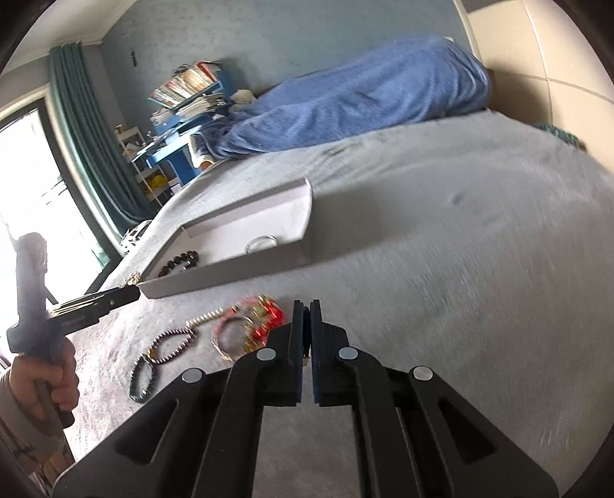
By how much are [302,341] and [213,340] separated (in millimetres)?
163

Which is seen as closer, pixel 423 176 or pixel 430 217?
pixel 430 217

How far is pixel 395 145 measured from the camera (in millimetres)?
514

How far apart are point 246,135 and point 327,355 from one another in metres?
1.080

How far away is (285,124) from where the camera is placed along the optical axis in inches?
35.84

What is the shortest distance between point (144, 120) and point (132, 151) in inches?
12.91

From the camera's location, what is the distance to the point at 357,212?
1.049ft

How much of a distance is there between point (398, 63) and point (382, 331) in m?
1.018

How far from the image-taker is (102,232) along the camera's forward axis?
156.9 centimetres

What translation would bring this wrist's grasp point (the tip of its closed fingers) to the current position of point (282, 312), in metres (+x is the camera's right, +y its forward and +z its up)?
(-0.021, 0.088, -0.021)

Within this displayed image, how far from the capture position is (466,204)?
24.5 centimetres

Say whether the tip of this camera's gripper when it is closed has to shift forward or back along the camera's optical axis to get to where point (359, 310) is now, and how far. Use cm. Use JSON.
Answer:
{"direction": "forward", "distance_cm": 6.1}

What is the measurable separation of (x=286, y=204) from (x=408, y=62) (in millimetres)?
831

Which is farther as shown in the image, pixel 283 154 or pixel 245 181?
pixel 283 154

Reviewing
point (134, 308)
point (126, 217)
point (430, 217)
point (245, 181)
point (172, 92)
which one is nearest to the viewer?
point (430, 217)

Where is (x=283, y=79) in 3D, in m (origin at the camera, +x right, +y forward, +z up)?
(-0.148, 1.387, 1.260)

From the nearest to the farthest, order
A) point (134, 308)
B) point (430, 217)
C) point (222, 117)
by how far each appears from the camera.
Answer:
point (430, 217)
point (134, 308)
point (222, 117)

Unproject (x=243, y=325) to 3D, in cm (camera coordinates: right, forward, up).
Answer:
(-6.0, 22.2, -7.4)

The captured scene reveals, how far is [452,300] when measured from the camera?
0.161 metres

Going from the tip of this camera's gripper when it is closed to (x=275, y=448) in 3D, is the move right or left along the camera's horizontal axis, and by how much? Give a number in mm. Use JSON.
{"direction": "left", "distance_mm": 20}

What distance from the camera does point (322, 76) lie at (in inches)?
36.35

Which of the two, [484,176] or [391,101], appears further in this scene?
[391,101]

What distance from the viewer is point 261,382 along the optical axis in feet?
0.220

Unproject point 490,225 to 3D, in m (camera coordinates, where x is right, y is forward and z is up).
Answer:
(0.209, 0.203, 0.029)

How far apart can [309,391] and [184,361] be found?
0.141 m

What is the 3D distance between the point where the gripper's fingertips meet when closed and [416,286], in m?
0.112

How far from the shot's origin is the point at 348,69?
0.859 m
